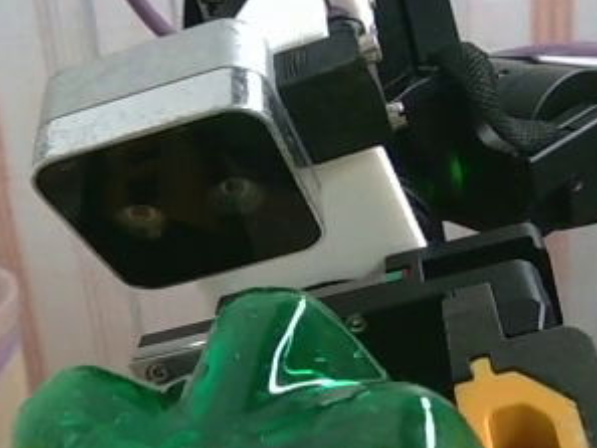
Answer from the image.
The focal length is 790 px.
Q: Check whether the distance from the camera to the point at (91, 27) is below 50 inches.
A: yes
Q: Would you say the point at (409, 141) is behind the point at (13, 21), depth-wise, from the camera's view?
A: no
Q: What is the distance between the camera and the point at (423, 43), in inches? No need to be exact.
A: about 9 inches
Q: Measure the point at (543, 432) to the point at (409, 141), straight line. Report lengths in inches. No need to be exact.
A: about 5 inches
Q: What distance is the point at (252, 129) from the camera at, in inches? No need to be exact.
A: about 5 inches
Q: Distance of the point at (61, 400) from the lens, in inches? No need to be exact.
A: about 4 inches
